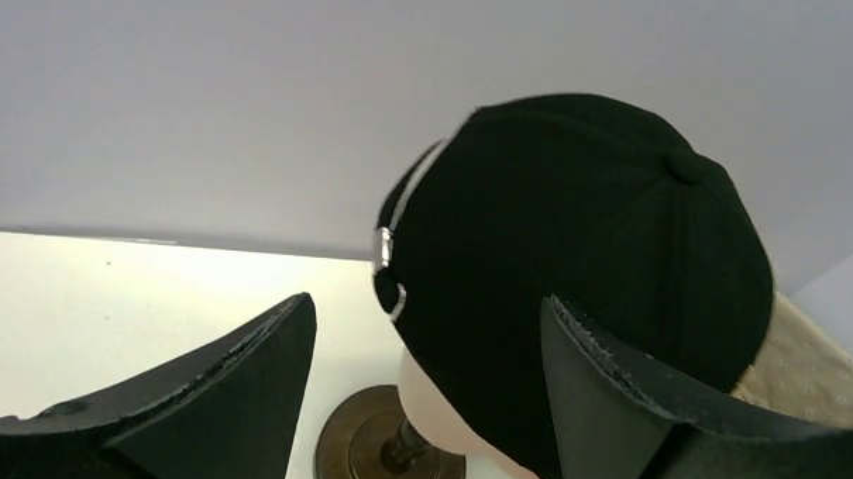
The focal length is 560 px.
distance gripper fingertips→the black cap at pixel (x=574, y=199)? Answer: 89 millimetres
